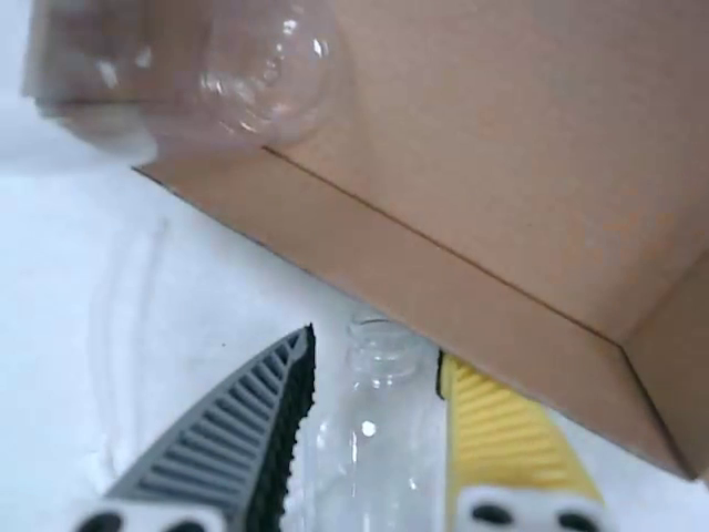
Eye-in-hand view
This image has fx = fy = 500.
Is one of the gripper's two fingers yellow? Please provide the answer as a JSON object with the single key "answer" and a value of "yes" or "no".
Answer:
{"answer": "yes"}
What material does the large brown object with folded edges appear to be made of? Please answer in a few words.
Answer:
Brown cardboard
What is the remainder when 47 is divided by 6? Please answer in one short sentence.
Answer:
The remainder is 5.
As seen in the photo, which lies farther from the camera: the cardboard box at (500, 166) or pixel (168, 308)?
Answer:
pixel (168, 308)
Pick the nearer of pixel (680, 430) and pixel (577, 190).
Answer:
pixel (680, 430)
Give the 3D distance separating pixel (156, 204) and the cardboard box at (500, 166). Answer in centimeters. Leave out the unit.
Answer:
9.9
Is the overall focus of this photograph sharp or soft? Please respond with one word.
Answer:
Soft
